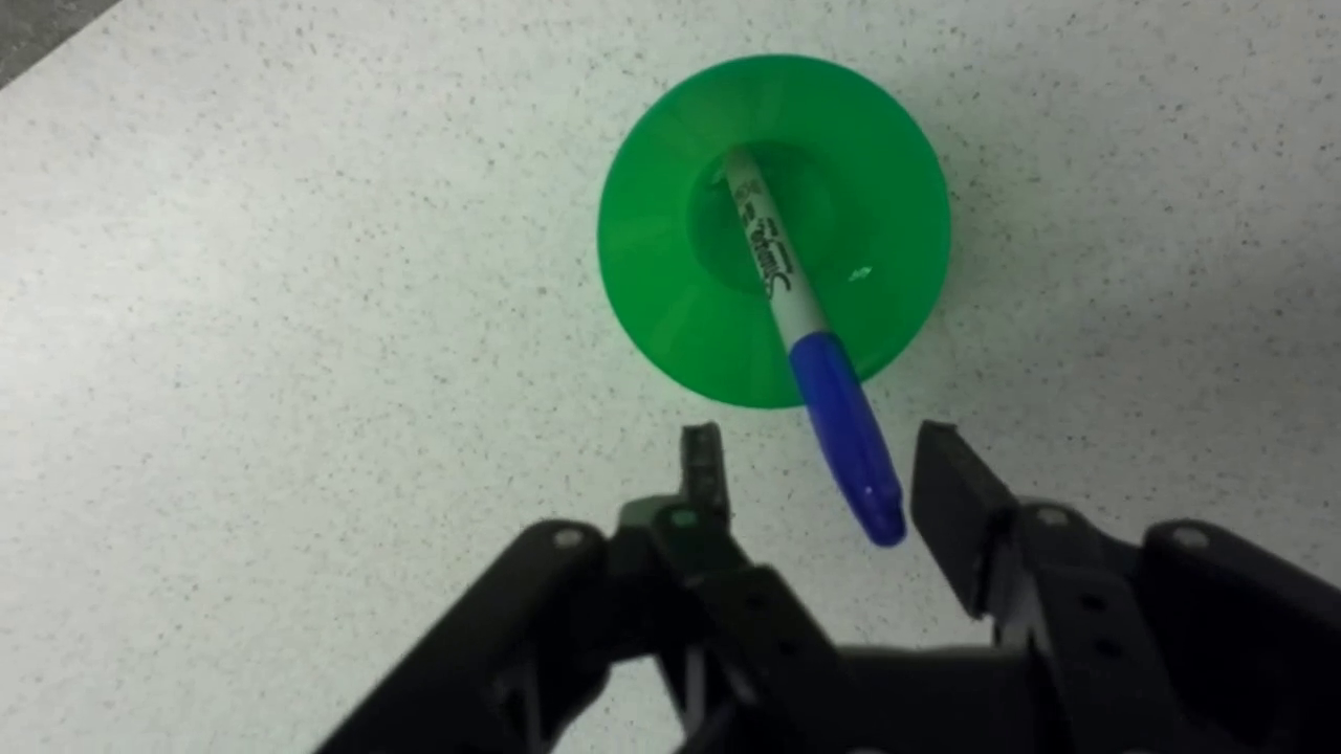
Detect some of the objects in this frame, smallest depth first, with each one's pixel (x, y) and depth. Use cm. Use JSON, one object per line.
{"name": "blue marker pen", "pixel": [852, 443], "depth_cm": 14.9}
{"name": "green bowl", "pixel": [901, 268], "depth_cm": 18.0}

